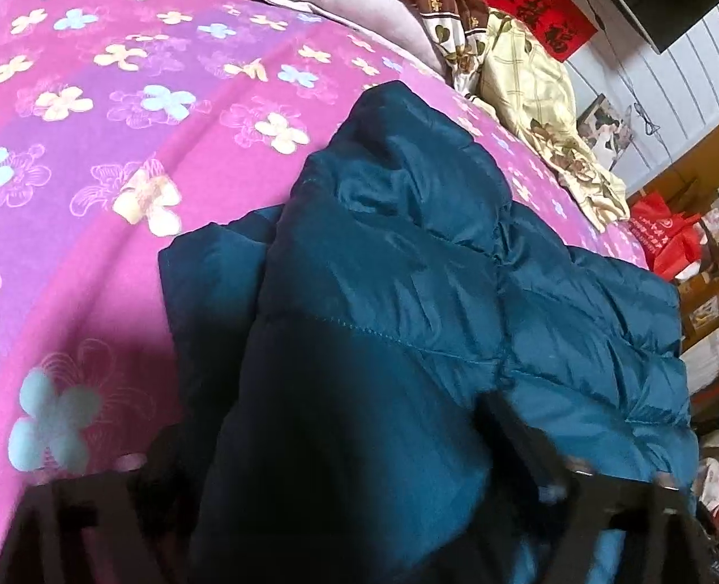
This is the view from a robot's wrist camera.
depth reading for the jacket at pixel [414, 297]	4.1 inches
deeper object, the point at [594, 399] vs the point at [312, 421]	the point at [594, 399]
measured distance the jacket at pixel [414, 297] to the point at [206, 273]	2.7 inches
range to the point at [352, 167]	4.8 inches
